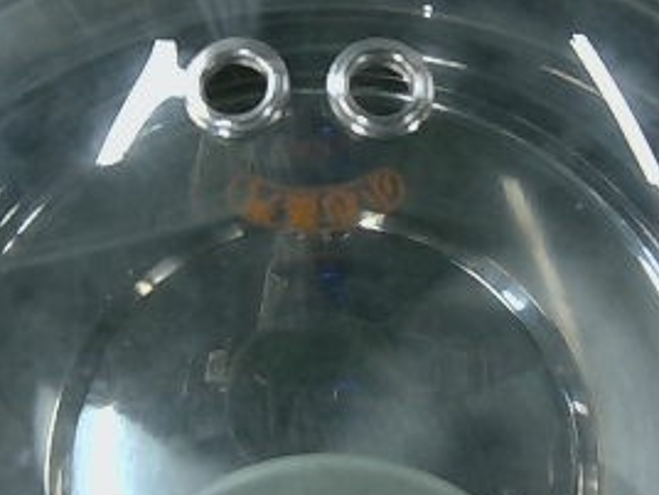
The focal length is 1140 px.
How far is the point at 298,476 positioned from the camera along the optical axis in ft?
0.491

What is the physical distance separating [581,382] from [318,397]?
56 millimetres

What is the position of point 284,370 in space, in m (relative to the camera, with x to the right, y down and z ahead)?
(-0.010, 0.027, 0.249)

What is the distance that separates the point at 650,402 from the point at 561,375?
0.018 metres

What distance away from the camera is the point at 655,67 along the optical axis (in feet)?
0.613

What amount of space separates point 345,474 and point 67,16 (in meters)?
0.089

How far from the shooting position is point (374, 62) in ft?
0.669

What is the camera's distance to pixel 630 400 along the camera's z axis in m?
0.230

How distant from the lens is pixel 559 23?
7.39 inches

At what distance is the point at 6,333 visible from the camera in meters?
0.226

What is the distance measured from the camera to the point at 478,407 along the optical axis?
0.248 metres

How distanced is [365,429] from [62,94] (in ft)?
0.325

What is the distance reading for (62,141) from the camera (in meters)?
0.205

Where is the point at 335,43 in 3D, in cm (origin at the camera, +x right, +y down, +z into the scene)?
(0.1, -3.6, 20.0)

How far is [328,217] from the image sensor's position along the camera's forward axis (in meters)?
0.250

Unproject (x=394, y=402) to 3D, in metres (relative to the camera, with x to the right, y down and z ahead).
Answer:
(0.014, 0.034, 0.249)
